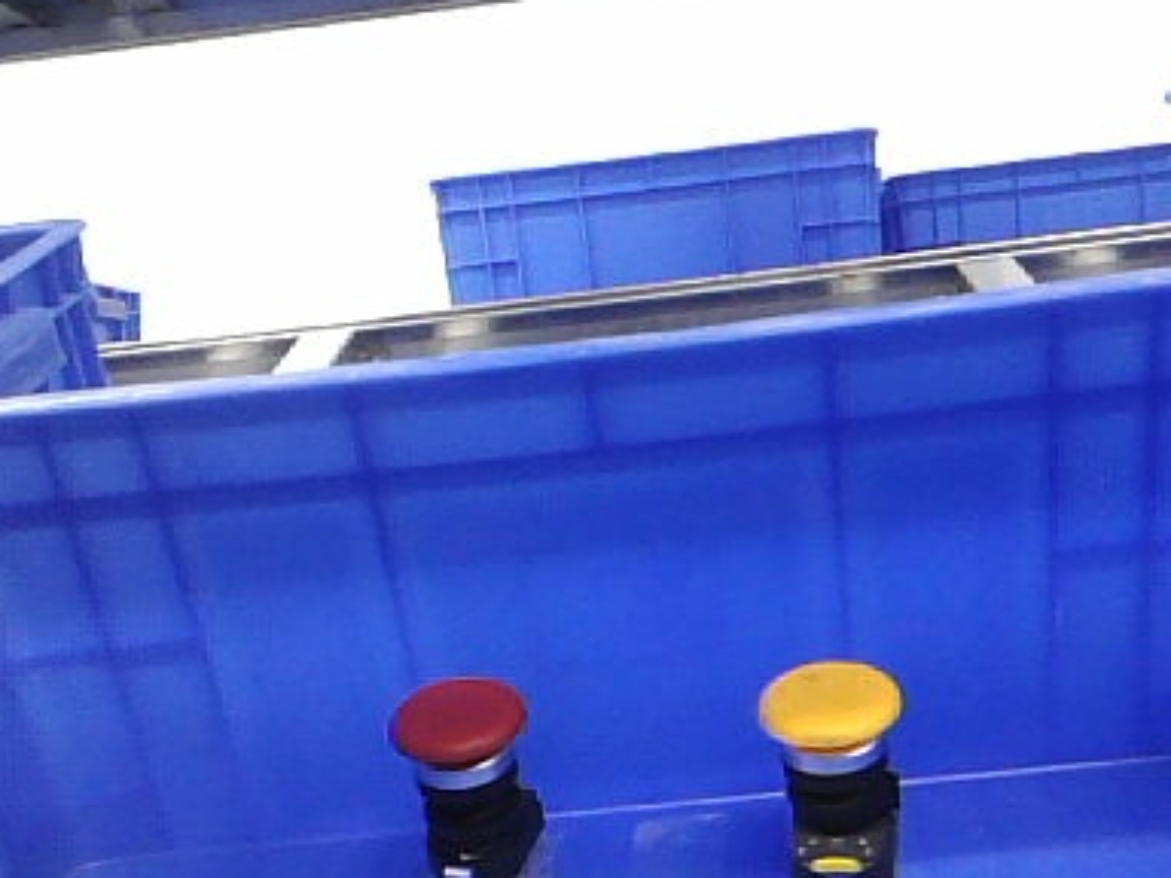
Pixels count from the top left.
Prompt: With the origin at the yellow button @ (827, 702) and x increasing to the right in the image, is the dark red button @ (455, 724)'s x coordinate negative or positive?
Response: Negative.

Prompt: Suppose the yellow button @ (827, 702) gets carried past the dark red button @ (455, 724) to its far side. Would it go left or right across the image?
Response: Left.

